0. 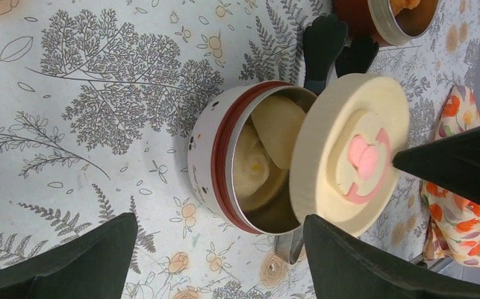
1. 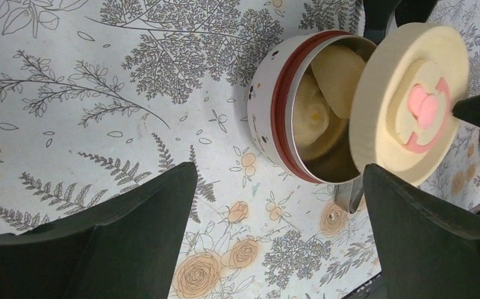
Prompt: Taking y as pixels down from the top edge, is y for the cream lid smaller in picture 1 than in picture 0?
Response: Yes

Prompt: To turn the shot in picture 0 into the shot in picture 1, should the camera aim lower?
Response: Yes

